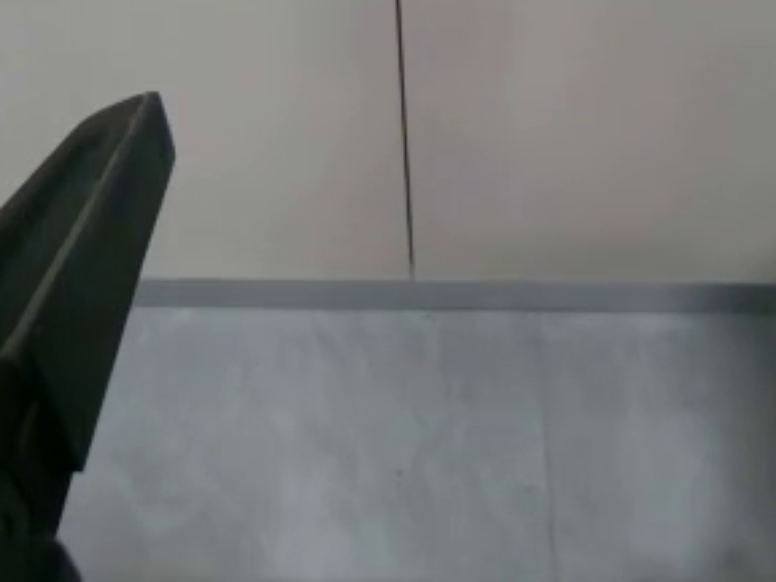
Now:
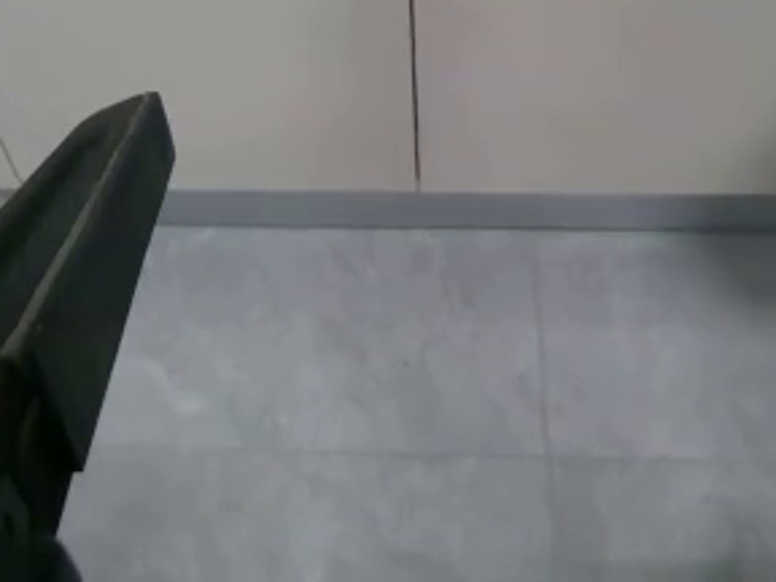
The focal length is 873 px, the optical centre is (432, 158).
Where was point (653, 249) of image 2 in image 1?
[674, 332]
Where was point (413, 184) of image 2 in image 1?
[406, 273]
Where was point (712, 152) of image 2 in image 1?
[739, 240]
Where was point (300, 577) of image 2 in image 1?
out of view
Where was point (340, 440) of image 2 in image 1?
[325, 565]
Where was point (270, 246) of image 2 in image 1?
[253, 331]
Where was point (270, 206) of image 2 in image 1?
[253, 286]
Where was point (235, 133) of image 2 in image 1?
[209, 222]
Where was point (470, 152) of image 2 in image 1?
[470, 240]
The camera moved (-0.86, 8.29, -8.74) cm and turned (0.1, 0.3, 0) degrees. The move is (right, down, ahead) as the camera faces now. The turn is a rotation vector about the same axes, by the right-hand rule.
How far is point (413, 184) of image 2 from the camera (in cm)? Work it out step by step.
Match in image 1: (406, 273)
Lens distortion: small
Corrected for the turn = (406, 273) rotated by (-0.1, -0.3, 0) degrees = (401, 275)
Shift in y = 275 − 184 = 91 px
Pixels from centre = 275 − 158 = 117 px
Depth = (focal length × move down − pixels from centre × move ahead) ÷ shift = (873 × 8.29 − 117 × (-8.74)) ÷ 91 = (7237.17 − (-1022.58)) ÷ 91 = 8259.75 ÷ 91 = 90.8 cm
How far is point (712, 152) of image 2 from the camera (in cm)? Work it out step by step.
Match in image 1: (739, 240)
Lens distortion: small
Corrected for the turn = (739, 240) rotated by (-0.1, -0.3, 0) degrees = (734, 241)
Shift in y = 241 − 152 = 89 px
Pixels from centre = 241 − 158 = 83 px
Depth = (focal length × move down − pixels from centre × move ahead) ÷ shift = (873 × 8.29 − 83 × (-8.74)) ÷ 89 = (7237.17 − (-725.42)) ÷ 89 = 7962.59 ÷ 89 = 89.5 cm
